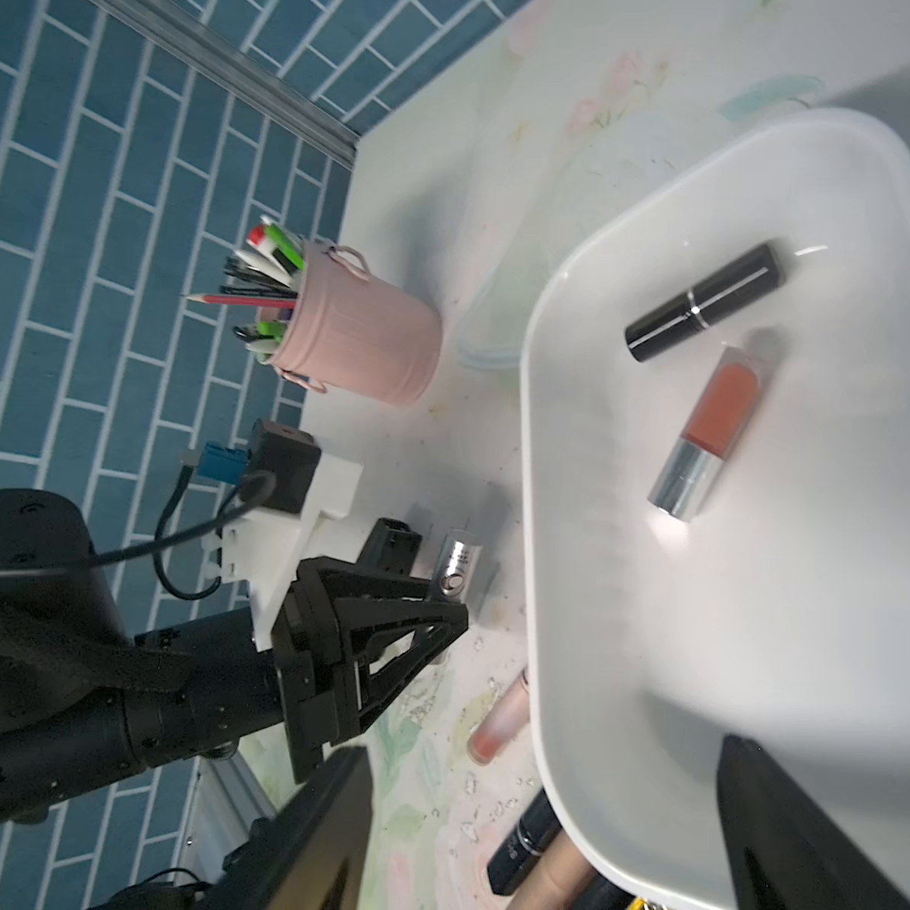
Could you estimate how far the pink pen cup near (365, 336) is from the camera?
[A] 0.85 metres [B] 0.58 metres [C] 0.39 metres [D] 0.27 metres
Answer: [C] 0.39 metres
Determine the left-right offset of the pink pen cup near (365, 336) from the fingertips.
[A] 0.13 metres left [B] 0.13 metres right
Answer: [A] 0.13 metres left
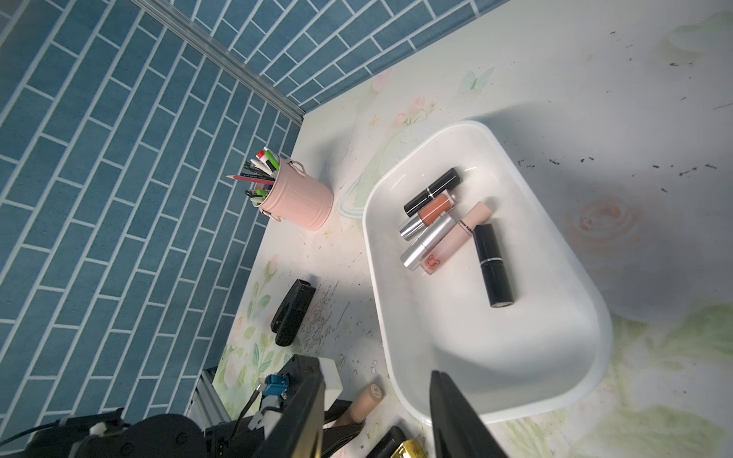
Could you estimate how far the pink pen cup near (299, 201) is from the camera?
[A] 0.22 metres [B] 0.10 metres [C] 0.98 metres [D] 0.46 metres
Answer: [D] 0.46 metres
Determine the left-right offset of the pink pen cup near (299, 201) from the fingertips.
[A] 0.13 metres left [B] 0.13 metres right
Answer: [A] 0.13 metres left
